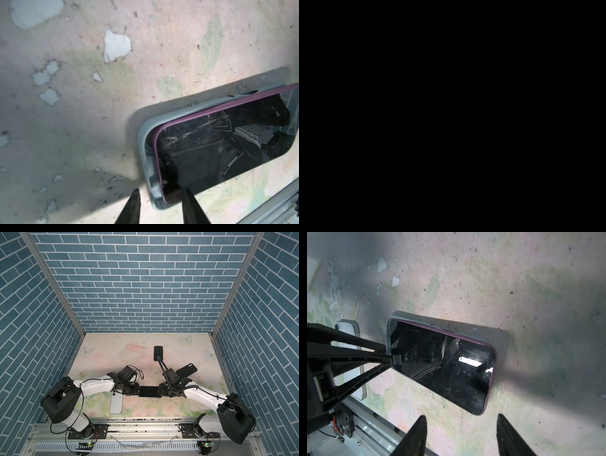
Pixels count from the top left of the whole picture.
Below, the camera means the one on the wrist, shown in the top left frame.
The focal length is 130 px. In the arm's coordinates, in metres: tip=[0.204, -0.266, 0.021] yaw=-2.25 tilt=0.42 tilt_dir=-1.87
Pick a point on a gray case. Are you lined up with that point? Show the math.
Gray case: pixel (147, 151)
Where the gripper would land: (159, 194)
Gap right in the picture: about -0.008 m
Gap up in the picture: about 0.035 m
Picture right, in the arm's axes = (cos(yaw), sin(yaw)) = (cos(-2.25), sin(-2.25)) = (-0.628, -0.778)
Picture up, in the arm's axes = (-sin(yaw), cos(yaw)) = (0.778, -0.628)
Move = gap right * picture right + gap up * picture up = -0.008 * (-0.628, -0.778) + 0.035 * (0.778, -0.628) = (0.032, -0.016) m
New position = tip + move = (0.204, -0.266) + (0.032, -0.016) = (0.236, -0.282) m
Distance to move = sqrt(0.032^2 + (-0.016)^2) = 0.036 m
Lined up (within 0.02 m)? 0.036 >= 0.02, so no
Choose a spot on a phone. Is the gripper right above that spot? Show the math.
Phone: pixel (220, 143)
Where the gripper would land: (159, 194)
Gap right in the picture: about 0.050 m
Gap up in the picture: about 0.030 m
Picture right, in the arm's axes = (cos(yaw), sin(yaw)) = (cos(-2.25), sin(-2.25)) = (-0.628, -0.778)
Picture up, in the arm's axes = (-sin(yaw), cos(yaw)) = (0.778, -0.628)
Move = gap right * picture right + gap up * picture up = 0.050 * (-0.628, -0.778) + 0.030 * (0.778, -0.628) = (-0.008, -0.058) m
New position = tip + move = (0.204, -0.266) + (-0.008, -0.058) = (0.196, -0.324) m
Distance to move = sqrt((-0.008)^2 + (-0.058)^2) = 0.059 m
Lined up (within 0.02 m)? 0.059 >= 0.02, so no
